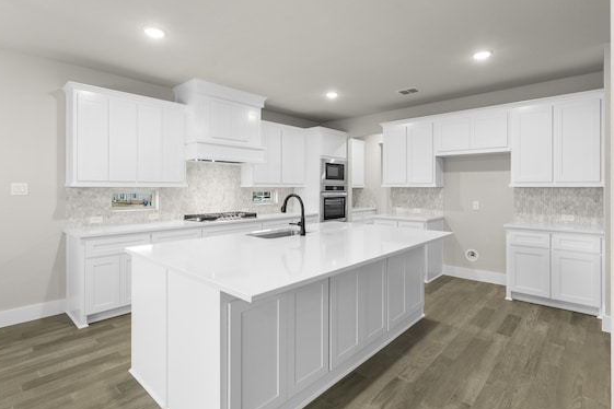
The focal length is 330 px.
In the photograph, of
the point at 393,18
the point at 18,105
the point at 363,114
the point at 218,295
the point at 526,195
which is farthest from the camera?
the point at 363,114

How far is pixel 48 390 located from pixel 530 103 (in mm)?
5182

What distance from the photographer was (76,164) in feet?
11.1

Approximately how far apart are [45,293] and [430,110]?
5.38 meters

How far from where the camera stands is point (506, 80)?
389 cm

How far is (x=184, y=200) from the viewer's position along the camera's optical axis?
4.50 metres

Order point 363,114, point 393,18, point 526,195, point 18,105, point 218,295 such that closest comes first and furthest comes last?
point 218,295, point 393,18, point 18,105, point 526,195, point 363,114

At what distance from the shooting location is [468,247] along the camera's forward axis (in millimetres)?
4773

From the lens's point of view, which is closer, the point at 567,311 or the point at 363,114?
the point at 567,311

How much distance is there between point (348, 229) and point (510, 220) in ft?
8.49

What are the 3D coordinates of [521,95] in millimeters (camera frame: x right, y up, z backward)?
(2793, 1419, -4138)

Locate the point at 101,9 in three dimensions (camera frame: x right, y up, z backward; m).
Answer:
(-1.50, 1.43, -2.43)

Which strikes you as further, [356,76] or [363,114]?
[363,114]

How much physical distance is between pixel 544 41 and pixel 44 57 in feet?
15.8

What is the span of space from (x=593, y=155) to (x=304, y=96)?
353 centimetres

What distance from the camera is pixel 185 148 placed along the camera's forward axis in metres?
4.19

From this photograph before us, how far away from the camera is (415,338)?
2905 mm

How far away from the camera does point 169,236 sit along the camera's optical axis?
379cm

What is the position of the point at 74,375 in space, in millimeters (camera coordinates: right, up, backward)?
(-1624, -1198, -2423)

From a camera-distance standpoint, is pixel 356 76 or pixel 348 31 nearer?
pixel 348 31

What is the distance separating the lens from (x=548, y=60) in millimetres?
3269

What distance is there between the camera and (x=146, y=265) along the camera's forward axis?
218 cm

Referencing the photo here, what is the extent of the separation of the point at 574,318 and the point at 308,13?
387cm
